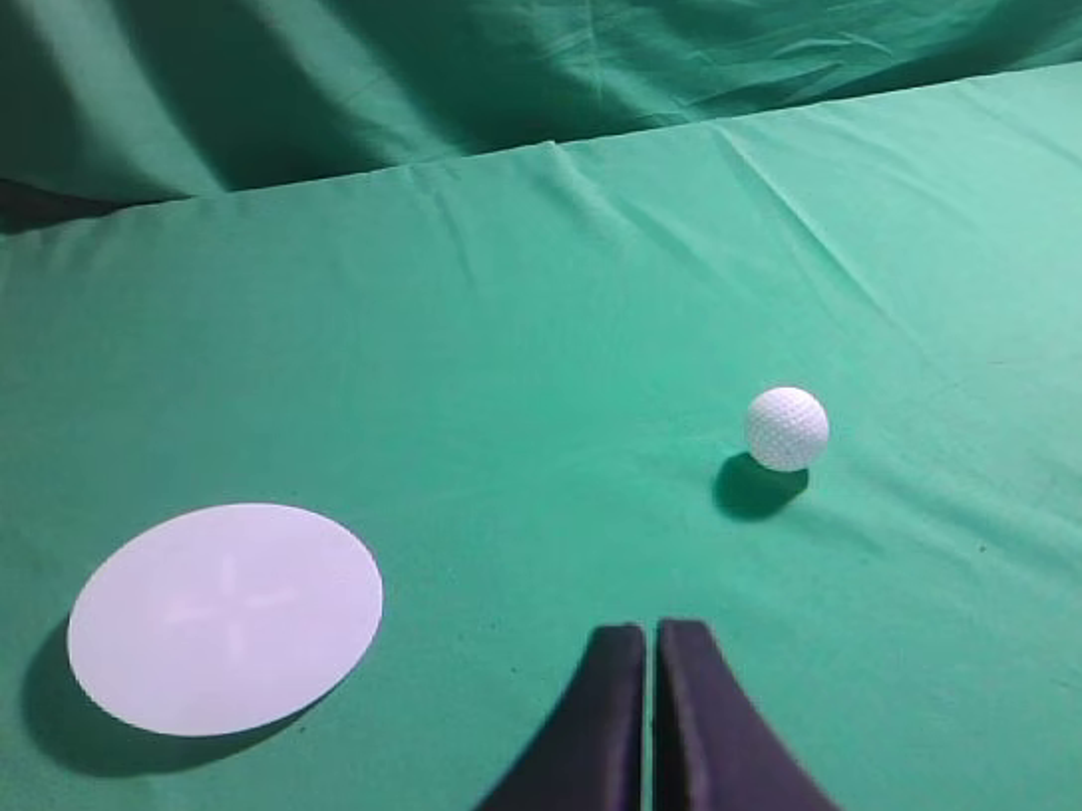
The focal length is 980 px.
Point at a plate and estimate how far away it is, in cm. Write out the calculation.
Position in the image: (227, 615)
Opposite edges: (70, 620), (380, 620)
Apparent span = 380 - 70 = 310 px
Physical span ≈ 12.0 cm
Distance from the camera = focal length × physical span / apparent span = 980 × 12.0 / 310 = 37.9 cm
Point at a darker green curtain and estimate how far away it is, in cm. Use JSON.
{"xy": [398, 78], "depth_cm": 71.8}
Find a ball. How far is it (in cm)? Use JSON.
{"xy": [786, 426], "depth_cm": 44.1}
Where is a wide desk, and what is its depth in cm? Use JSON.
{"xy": [1033, 652], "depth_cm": 38.8}
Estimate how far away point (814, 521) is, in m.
0.444
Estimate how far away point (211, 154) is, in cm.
69.9
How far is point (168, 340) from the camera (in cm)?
56.1
